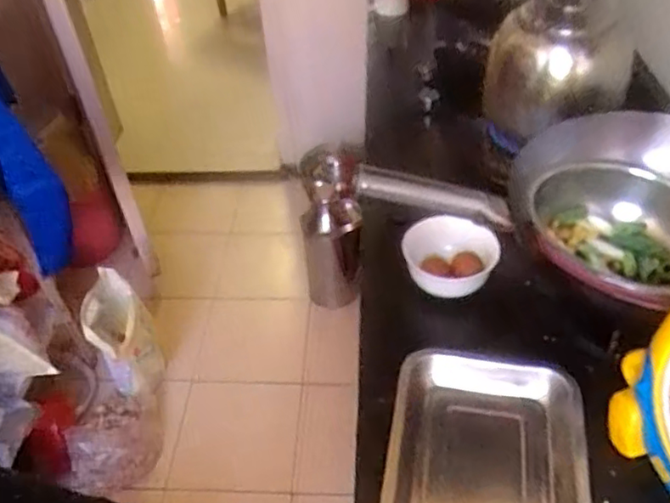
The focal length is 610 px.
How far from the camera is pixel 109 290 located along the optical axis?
1.49 m

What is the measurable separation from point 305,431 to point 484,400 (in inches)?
43.23

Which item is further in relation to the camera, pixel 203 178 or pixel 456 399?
pixel 203 178

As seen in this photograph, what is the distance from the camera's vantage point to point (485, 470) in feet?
2.14

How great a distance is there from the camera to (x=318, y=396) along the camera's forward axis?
64.51 inches

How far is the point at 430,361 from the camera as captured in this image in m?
0.67

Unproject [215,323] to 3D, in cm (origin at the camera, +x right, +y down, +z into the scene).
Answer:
(-37.2, 22.3, 188.6)

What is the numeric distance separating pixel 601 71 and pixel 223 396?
1239 millimetres

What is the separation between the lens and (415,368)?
66.3 centimetres

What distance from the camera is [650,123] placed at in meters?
0.71

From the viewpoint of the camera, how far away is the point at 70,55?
1.57 metres

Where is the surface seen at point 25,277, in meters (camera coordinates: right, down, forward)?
(-0.758, 0.063, 1.485)

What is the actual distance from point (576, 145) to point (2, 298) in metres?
1.19

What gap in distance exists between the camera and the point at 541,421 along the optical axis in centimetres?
64.5

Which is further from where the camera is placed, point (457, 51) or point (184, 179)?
point (184, 179)

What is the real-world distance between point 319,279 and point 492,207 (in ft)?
3.76

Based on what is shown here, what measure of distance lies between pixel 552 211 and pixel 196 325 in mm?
1375

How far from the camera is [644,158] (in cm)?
72.4

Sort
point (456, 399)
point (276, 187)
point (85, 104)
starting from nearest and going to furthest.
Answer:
point (456, 399), point (85, 104), point (276, 187)

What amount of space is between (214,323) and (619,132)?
55.58 inches

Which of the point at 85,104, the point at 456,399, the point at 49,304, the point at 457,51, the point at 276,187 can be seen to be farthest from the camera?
the point at 276,187

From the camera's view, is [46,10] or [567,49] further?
[46,10]

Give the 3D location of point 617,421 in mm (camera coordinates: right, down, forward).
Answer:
(281, 169, 604)
